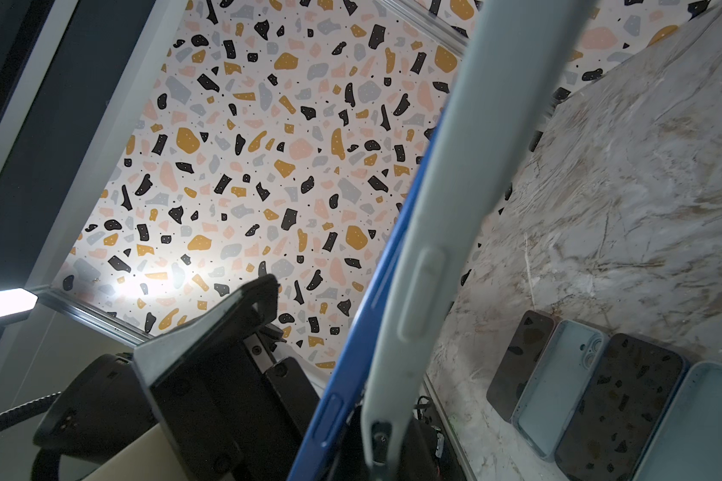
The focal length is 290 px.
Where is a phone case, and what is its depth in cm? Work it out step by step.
Location: (570, 358)
Opposite edges: (529, 444), (584, 325)
Apparent size = sqrt((584 - 529)^2 + (444 - 325)^2) = 131 px
True size ≈ 15.1 cm
Depth = focal length * true size / apparent size = 290 * 15.1 / 131 = 33.4 cm
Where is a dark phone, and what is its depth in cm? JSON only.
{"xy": [638, 372], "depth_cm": 26.9}
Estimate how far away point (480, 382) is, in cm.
49.2
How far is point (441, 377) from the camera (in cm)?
62.4
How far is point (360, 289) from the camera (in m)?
0.804
